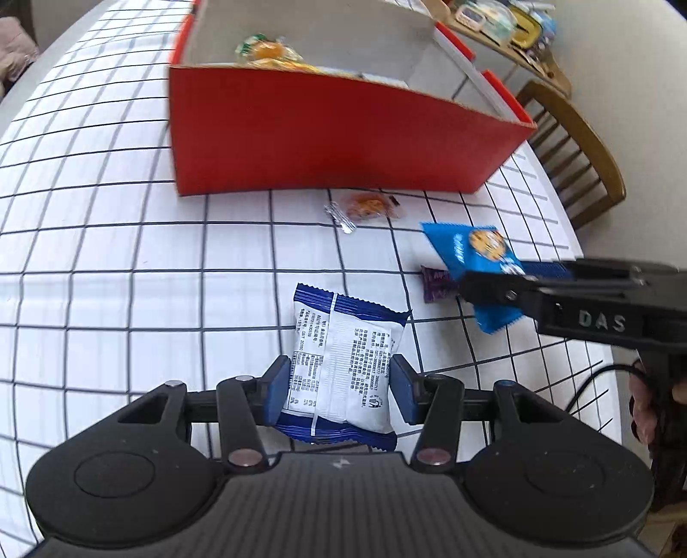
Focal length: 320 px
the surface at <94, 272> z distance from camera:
7 in.
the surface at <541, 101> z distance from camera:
28 in.
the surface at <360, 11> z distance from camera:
10 in.
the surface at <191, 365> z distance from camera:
7 in.
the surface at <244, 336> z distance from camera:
7 in.
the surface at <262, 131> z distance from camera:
7 in.
